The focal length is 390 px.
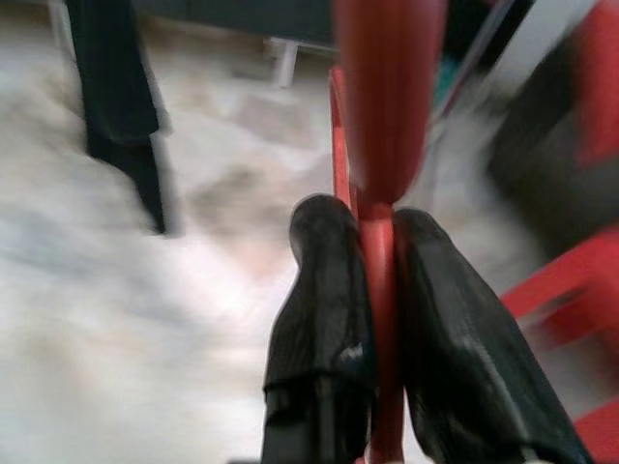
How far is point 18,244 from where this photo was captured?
2.672 feet

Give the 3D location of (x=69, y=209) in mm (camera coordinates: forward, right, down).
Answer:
(891, -562, -44)

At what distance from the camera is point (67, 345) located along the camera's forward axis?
29.22 inches

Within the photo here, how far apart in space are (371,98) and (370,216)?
26 millimetres

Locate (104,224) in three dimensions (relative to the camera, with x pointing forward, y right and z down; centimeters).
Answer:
(89.1, -47.8, -0.8)

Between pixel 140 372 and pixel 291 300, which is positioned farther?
pixel 140 372

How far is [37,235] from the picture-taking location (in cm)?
83.4

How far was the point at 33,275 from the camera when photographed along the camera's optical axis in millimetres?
790

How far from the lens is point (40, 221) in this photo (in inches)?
33.58

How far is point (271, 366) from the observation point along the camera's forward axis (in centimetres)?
6.4

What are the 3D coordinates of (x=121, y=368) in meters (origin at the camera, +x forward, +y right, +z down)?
(0.738, -0.364, 0.269)

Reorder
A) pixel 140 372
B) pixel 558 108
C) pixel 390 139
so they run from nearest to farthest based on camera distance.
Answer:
pixel 390 139
pixel 140 372
pixel 558 108

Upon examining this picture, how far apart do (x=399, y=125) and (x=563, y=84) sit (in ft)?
3.69

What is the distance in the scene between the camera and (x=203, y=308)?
2.716ft

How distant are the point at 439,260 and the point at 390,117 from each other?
26 millimetres

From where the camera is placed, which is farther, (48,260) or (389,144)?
(48,260)

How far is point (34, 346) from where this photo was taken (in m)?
0.73

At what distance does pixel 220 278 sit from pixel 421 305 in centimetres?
85.2

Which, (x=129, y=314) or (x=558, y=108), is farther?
(x=558, y=108)

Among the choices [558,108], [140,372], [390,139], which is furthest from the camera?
[558,108]

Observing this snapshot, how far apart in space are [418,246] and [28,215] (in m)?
1.02

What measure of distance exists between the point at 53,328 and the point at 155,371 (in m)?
0.22

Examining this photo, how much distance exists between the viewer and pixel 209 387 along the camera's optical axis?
74.8cm
